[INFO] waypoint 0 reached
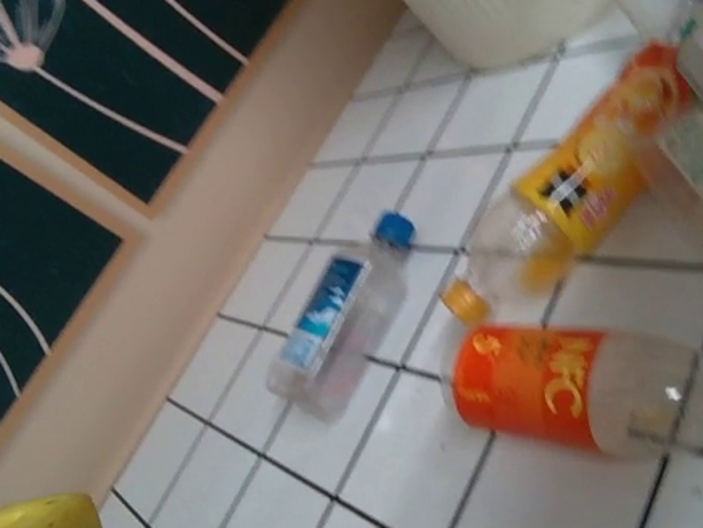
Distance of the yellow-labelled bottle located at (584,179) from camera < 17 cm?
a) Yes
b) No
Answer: b
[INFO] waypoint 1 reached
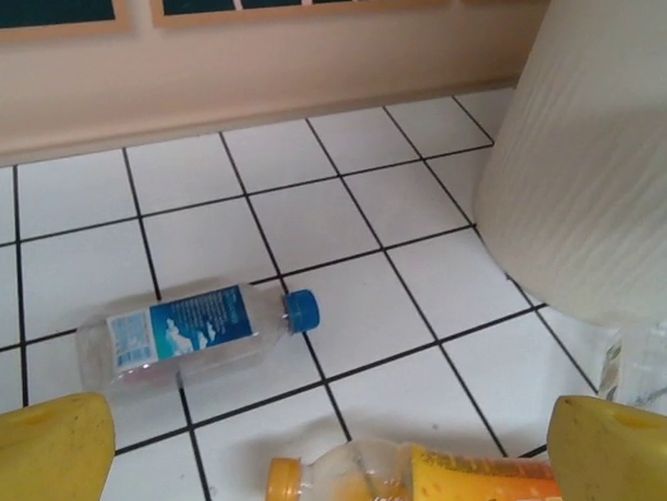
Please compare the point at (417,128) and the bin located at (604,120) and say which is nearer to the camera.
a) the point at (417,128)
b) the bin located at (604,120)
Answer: b
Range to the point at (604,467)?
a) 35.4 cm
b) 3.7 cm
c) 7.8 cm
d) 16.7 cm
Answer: c
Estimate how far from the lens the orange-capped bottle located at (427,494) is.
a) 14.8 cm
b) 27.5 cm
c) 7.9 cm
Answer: b
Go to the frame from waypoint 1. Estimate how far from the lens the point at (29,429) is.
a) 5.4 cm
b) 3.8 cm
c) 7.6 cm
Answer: c
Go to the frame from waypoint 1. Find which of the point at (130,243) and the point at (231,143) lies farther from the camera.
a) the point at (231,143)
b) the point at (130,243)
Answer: a
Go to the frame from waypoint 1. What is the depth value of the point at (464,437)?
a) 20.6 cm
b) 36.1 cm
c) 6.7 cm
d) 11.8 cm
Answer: b
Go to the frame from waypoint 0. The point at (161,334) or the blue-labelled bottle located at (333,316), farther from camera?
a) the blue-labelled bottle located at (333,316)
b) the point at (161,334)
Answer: b
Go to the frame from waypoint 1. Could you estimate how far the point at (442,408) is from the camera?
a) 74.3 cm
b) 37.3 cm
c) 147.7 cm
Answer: b
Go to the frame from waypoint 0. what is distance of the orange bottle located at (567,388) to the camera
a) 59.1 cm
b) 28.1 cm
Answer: b
